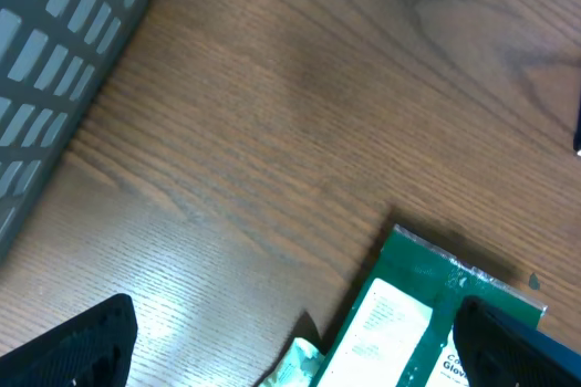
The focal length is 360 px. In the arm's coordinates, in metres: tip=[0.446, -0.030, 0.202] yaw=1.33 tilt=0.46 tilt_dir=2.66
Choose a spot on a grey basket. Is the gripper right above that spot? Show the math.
Grey basket: at (30, 42)
Going straight down, the gripper lands at: (261, 225)
Error right in the picture ≈ -0.114 m
Error up in the picture ≈ 0.101 m
Picture right, in the arm's axes = (cos(yaw), sin(yaw)) = (cos(1.33), sin(1.33)) = (0.238, 0.971)
Picture up, in the arm's axes = (-sin(yaw), cos(yaw)) = (-0.971, 0.238)
Move = error right * picture right + error up * picture up = -0.114 * (0.238, 0.971) + 0.101 * (-0.971, 0.238) = (-0.125, -0.087) m
Goal = tip + move = (0.446, -0.030) + (-0.125, -0.087) = (0.321, -0.117) m
Length of the move = sqrt((-0.125)^2 + (-0.087)^2) = 0.152 m
Lined up (within 0.02 m)? 0.152 >= 0.02, so no
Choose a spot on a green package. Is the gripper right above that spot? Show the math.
Green package: at (392, 352)
Going straight down, the gripper lands at: (261, 225)
Error right in the picture ≈ 0.099 m
Error up in the picture ≈ -0.092 m
Picture right, in the arm's axes = (cos(yaw), sin(yaw)) = (cos(1.33), sin(1.33)) = (0.238, 0.971)
Picture up, in the arm's axes = (-sin(yaw), cos(yaw)) = (-0.971, 0.238)
Move = error right * picture right + error up * picture up = 0.099 * (0.238, 0.971) + (-0.092) * (-0.971, 0.238) = (0.113, 0.074) m
Goal = tip + move = (0.446, -0.030) + (0.113, 0.074) = (0.559, 0.044) m
Length of the move = sqrt(0.113^2 + 0.074^2) = 0.135 m
Lined up (within 0.02 m)? 0.135 >= 0.02, so no
